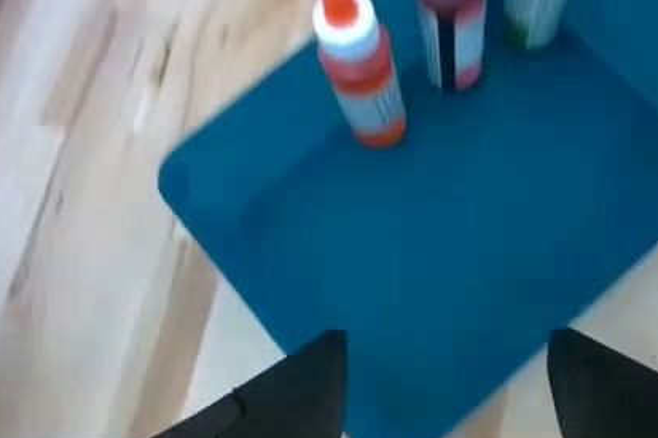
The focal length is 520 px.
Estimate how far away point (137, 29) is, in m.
0.348
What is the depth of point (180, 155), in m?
0.253
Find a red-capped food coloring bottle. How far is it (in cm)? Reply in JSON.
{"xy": [354, 39], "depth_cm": 21.9}
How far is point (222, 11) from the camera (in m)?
0.345
